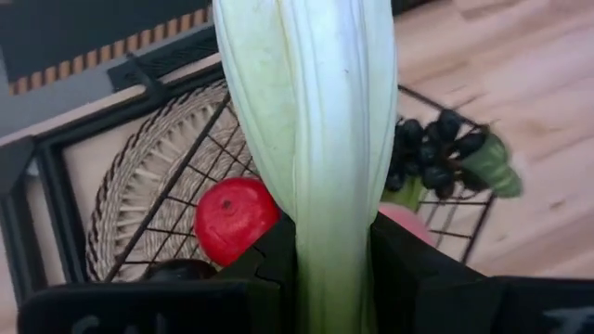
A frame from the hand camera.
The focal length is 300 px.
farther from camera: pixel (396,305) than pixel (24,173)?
Nope
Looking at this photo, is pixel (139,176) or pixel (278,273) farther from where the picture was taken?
Pixel (139,176)
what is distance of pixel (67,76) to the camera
1392 mm
